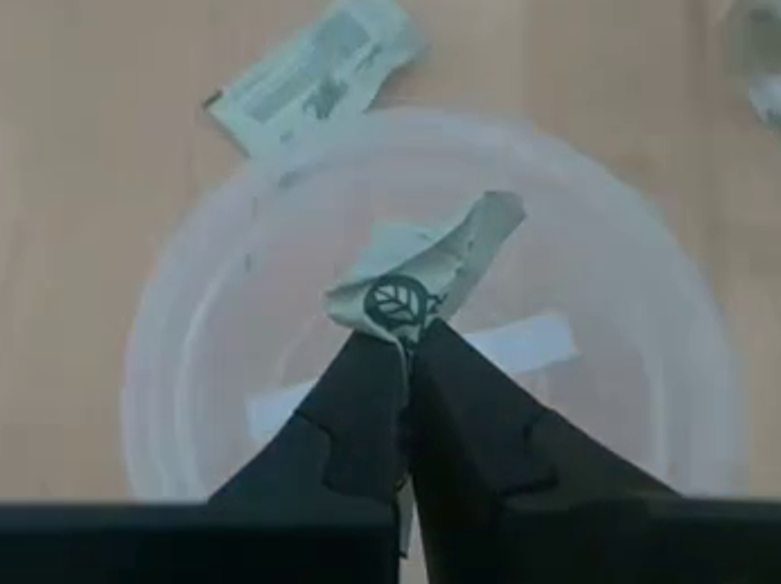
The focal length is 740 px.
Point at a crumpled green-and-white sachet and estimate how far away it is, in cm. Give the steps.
Location: (420, 276)
Edges: (384, 228), (471, 292)
Size in pixels = √((471 − 384)² + (292 − 228)²) = 108 px
Physical size ≈ 1.6 cm
Depth = focal length × physical size ÷ size in pixels = 740 × 1.6 ÷ 108 = 11.0 cm
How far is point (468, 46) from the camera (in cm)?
21.2
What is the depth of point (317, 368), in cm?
18.3
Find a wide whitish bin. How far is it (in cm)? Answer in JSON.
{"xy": [186, 379], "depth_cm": 14.1}
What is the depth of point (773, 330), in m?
0.179
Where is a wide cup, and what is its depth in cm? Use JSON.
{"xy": [621, 332], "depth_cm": 14.8}
